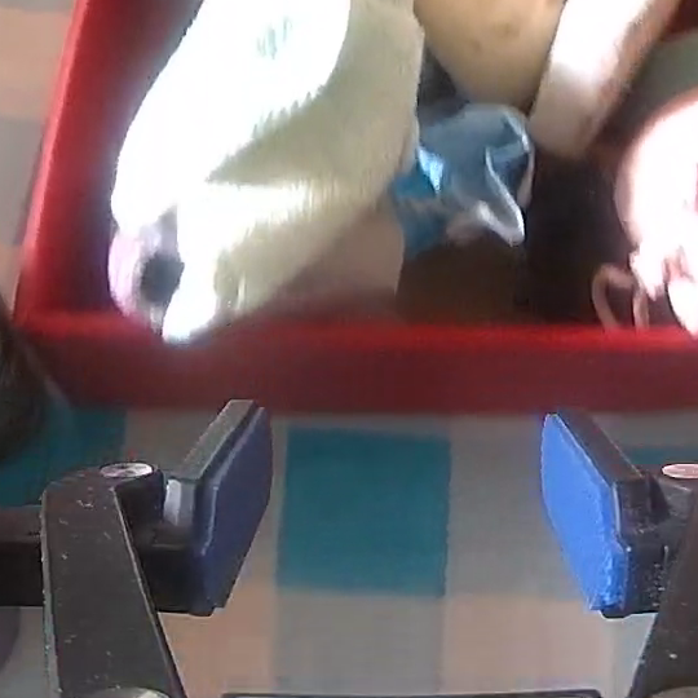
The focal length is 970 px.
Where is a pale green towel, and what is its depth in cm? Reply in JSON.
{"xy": [285, 79], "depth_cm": 24.9}
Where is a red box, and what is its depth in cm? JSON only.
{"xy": [415, 359], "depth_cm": 27.3}
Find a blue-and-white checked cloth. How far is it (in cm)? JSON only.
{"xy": [361, 522], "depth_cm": 30.2}
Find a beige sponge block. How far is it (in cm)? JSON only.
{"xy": [622, 17], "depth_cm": 26.6}
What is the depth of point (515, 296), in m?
0.313
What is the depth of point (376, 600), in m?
0.290
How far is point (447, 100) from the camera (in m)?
0.298
